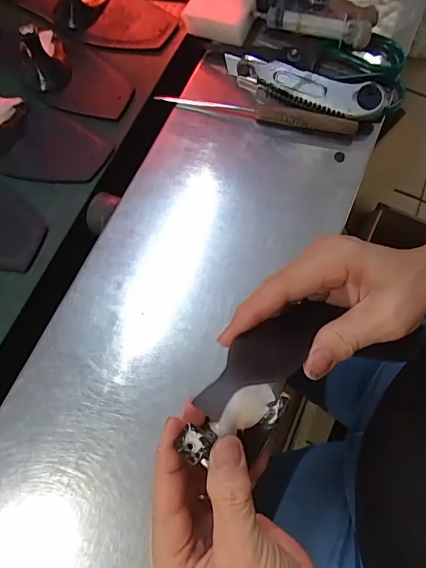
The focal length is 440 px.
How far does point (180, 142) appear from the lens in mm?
425

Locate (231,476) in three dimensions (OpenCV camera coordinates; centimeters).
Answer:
(1.0, 9.5, 21.5)

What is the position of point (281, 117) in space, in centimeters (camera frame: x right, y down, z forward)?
(6.8, -16.1, 42.0)

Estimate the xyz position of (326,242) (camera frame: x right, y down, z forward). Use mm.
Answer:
(70, -26, 259)

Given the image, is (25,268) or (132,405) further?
(25,268)

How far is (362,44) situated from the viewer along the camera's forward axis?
0.44 m

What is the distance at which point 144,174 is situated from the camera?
421 millimetres

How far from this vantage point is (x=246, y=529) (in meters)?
0.21

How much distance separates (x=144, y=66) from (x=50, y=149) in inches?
5.28

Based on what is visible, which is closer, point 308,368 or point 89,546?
point 308,368

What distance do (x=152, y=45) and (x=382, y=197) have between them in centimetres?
100.8

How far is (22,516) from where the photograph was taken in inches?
12.74

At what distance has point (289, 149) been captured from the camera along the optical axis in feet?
1.38

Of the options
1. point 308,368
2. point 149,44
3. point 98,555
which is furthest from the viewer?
point 149,44

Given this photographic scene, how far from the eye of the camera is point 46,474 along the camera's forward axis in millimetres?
333

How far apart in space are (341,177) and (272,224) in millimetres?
87

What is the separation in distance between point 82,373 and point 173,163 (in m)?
0.20

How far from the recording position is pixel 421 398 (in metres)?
0.34

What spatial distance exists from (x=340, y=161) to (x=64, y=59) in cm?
30.9

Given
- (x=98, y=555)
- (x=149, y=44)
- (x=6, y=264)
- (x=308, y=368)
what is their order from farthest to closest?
(x=149, y=44)
(x=6, y=264)
(x=98, y=555)
(x=308, y=368)

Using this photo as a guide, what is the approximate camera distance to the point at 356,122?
0.42m

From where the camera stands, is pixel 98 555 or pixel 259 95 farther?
pixel 259 95

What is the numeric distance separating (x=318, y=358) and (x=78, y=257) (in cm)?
26.9
